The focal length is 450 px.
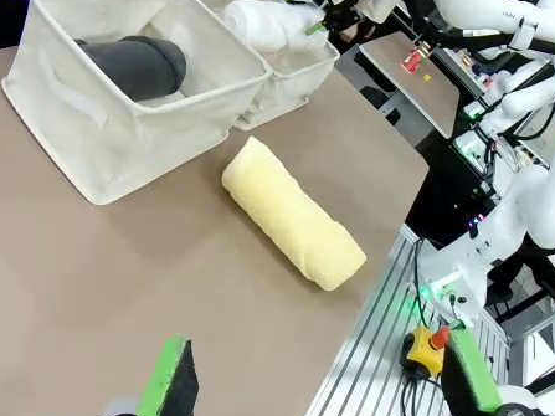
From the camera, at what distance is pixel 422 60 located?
2648mm

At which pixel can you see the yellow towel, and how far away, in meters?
[289, 210], 0.562 meters

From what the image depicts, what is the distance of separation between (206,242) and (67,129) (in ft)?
0.68

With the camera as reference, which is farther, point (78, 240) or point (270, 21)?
point (270, 21)

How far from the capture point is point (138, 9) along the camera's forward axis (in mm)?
581

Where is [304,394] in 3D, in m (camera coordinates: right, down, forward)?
(0.028, 0.207, 0.472)

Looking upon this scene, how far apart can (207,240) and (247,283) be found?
70 mm

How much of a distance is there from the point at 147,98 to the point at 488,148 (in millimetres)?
1888

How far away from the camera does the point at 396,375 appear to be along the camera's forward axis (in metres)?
0.81

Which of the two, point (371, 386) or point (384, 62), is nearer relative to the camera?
point (371, 386)

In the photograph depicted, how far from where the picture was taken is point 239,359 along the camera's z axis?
0.45 metres

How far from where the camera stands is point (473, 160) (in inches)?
78.67

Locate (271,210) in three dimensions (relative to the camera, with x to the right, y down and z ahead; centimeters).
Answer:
(-0.8, 0.3, 56.3)

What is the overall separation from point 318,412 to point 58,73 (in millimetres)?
591

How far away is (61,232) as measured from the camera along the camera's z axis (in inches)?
16.34

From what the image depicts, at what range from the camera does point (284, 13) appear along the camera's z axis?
695mm

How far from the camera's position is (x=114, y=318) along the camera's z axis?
39.7 centimetres
